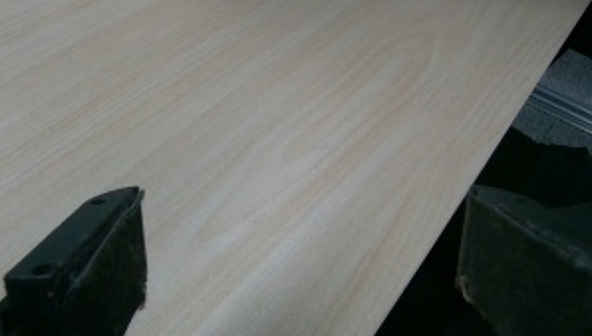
Input: distance from camera to the light wooden table near (x=197, y=90)? Use inches.
Output: 7.8 inches
Input: distance from camera to point (x=392, y=215)? Use inches.
Output: 6.7 inches
Input: distance from camera to point (x=209, y=112)? Use inches.
Output: 7.6 inches
